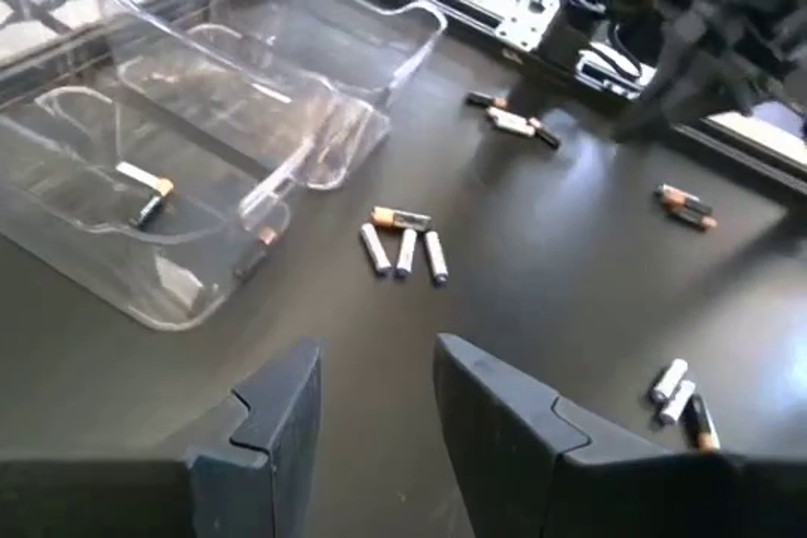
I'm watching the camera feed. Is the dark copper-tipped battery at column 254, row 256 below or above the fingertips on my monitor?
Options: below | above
above
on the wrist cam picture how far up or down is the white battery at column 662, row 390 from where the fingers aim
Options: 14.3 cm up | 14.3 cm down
14.3 cm down
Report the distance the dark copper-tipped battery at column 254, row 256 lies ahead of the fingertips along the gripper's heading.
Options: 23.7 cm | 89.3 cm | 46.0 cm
23.7 cm
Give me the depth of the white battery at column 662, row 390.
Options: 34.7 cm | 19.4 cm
34.7 cm
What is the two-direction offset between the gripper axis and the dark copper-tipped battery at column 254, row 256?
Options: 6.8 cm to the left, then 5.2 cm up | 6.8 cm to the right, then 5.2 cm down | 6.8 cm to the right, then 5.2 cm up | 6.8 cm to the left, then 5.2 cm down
6.8 cm to the left, then 5.2 cm down
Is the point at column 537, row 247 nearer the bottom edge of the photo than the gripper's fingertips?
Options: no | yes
no
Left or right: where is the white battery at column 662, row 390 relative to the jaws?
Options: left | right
right
